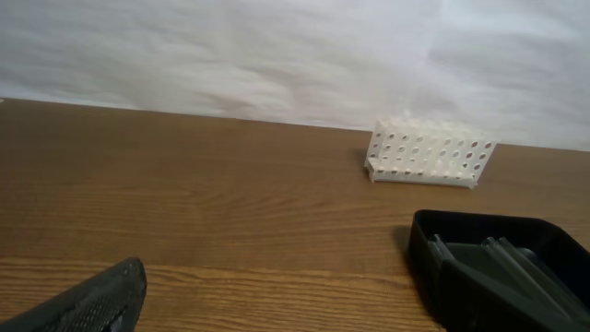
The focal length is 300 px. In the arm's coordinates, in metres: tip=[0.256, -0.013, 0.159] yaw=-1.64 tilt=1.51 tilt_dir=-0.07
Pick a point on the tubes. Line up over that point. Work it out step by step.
Tubes: pixel (502, 263)
Going straight down, the gripper lands: below the picture
Gap right in the picture ≈ 0.264 m
Gap up in the picture ≈ 0.186 m
Picture right, in the arm's axes = (cos(yaw), sin(yaw)) = (cos(-1.64), sin(-1.64)) = (-0.069, -0.998)
Picture up, in the arm's axes = (-sin(yaw), cos(yaw)) = (0.998, -0.069)
Move = gap right * picture right + gap up * picture up = 0.264 * (-0.069, -0.998) + 0.186 * (0.998, -0.069) = (0.167, -0.276) m
New position = tip + move = (0.256, -0.013) + (0.167, -0.276) = (0.423, -0.289) m
Length of the move = sqrt(0.167^2 + (-0.276)^2) = 0.323 m
Lined up to begin with (within 0.02 m)? 0.323 >= 0.02, so no
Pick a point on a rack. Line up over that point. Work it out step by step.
Rack: pixel (429, 154)
Going straight down, the gripper lands: below the picture
Gap right in the picture ≈ 0.218 m
Gap up in the picture ≈ 0.349 m
Picture right, in the arm's axes = (cos(yaw), sin(yaw)) = (cos(-1.64), sin(-1.64)) = (-0.069, -0.998)
Picture up, in the arm's axes = (-sin(yaw), cos(yaw)) = (0.998, -0.069)
Move = gap right * picture right + gap up * picture up = 0.218 * (-0.069, -0.998) + 0.349 * (0.998, -0.069) = (0.333, -0.242) m
New position = tip + move = (0.256, -0.013) + (0.333, -0.242) = (0.589, -0.255) m
Length of the move = sqrt(0.333^2 + (-0.242)^2) = 0.412 m
Lined up to begin with (within 0.02 m)? 0.412 >= 0.02, so no
